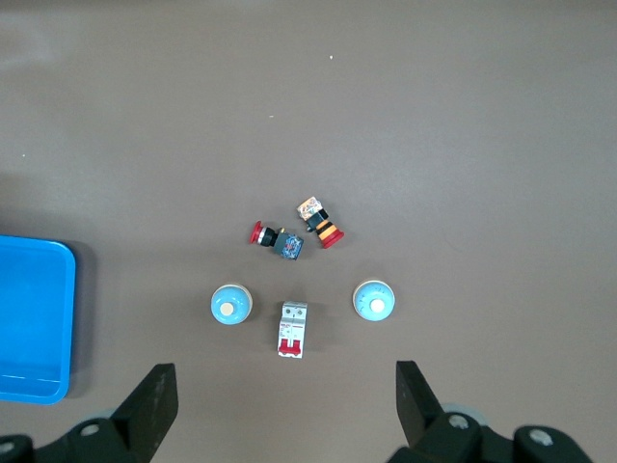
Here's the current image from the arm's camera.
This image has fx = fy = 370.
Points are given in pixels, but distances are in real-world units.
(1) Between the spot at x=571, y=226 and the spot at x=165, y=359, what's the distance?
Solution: Around 0.678 m
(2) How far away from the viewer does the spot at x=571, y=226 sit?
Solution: Around 0.571 m
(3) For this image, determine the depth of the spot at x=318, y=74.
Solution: Around 0.571 m
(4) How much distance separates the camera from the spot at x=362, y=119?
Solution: Around 0.573 m
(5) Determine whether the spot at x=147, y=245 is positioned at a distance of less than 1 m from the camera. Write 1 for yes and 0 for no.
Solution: 1
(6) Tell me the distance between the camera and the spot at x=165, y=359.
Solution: Around 0.609 m
